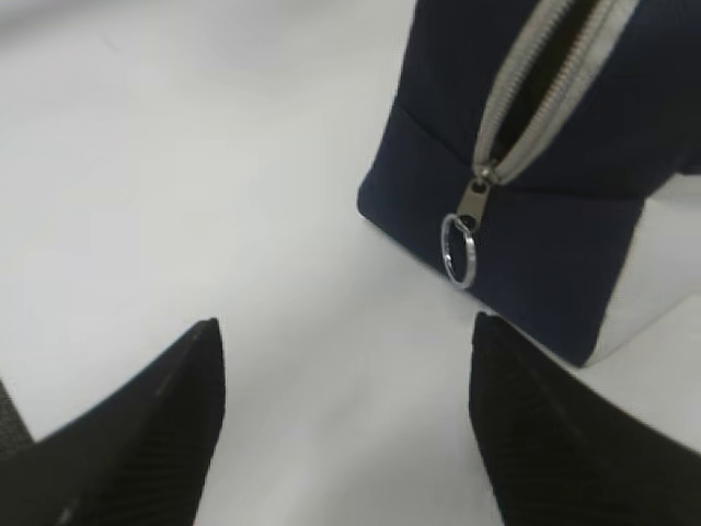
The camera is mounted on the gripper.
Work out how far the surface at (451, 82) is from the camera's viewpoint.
6.9 inches
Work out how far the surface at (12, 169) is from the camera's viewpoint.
12.6 inches
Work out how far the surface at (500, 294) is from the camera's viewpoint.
9.5 inches
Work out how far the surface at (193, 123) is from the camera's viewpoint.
13.5 inches
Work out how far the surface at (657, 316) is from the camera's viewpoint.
10.0 inches
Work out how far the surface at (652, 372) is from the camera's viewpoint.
9.6 inches
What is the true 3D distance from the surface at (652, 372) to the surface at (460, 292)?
3.6 inches
